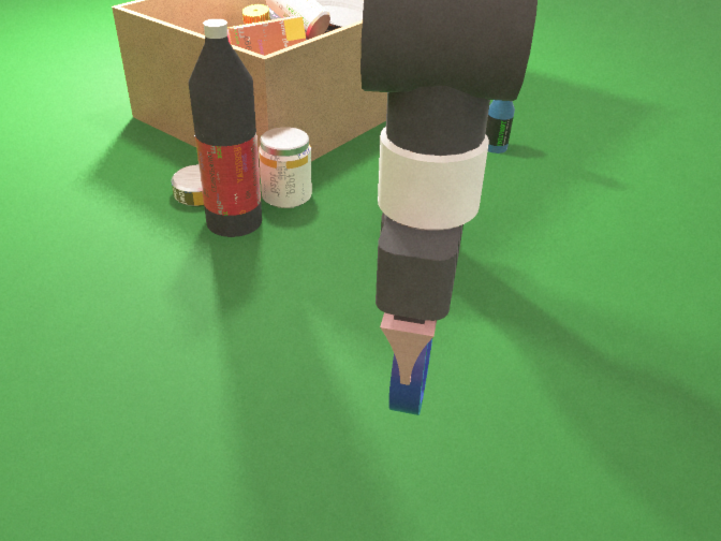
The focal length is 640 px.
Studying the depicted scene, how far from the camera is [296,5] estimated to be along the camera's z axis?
120.5cm

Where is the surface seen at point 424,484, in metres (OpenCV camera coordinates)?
(0.064, 0.216, 0.659)

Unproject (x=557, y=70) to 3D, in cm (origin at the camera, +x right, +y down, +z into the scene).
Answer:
(47.8, -48.7, 157.1)

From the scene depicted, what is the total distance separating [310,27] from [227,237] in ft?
1.58

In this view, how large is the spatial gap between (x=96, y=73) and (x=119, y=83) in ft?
0.29

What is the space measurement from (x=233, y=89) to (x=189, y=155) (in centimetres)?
37.0

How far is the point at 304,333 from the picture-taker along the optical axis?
82.3 cm

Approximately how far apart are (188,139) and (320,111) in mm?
268

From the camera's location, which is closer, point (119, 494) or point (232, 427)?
point (119, 494)

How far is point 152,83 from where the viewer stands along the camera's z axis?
1194 millimetres

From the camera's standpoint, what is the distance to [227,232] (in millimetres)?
975

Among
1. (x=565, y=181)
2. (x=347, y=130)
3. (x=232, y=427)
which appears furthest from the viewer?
(x=347, y=130)

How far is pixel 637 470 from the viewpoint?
68.4cm

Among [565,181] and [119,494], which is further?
[565,181]

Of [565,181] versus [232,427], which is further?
[565,181]

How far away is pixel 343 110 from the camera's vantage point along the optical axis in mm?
1189

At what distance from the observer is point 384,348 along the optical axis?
808 millimetres

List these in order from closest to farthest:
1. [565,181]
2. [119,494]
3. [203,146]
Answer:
[119,494] < [203,146] < [565,181]

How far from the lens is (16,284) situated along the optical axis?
87.4 cm

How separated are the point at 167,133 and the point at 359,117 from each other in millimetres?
378

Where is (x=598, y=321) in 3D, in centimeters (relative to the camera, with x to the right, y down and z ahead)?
(31.3, 6.7, 86.3)

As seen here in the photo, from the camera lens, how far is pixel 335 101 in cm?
115.8

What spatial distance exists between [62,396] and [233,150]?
1.276ft
